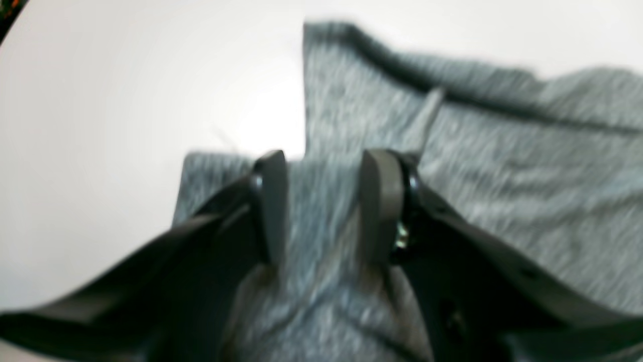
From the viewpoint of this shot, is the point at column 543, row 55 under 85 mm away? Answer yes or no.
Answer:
no
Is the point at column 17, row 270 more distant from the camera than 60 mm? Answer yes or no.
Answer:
yes
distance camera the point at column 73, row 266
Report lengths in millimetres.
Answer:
roughly 143 mm
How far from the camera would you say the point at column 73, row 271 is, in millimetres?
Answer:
roughly 143 mm
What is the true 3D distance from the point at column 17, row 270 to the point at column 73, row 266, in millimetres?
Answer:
roughly 30 mm
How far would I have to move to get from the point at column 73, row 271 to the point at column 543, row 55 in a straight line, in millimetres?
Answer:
roughly 323 mm
